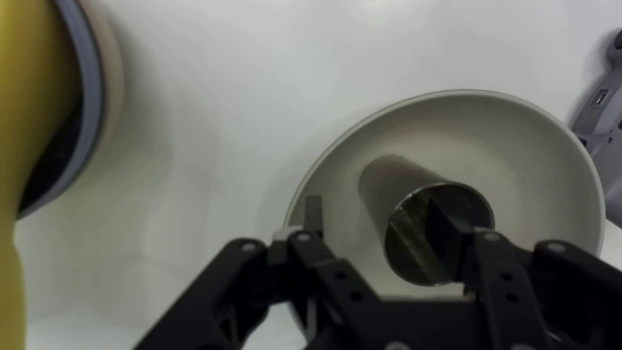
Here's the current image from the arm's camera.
Weighing point (186, 307) against point (105, 227) for camera distance, the nearer is point (186, 307).
Seen from the camera, point (317, 257) lies at a depth of 4 in.
The picture puts point (330, 274) at a depth of 4 in.
The camera is separated from point (125, 161) by 10 in.
A straight line from point (330, 274) to point (125, 161) would be 8 in long.
From the camera's viewpoint, the closer of point (443, 261) and point (181, 258) is point (443, 261).
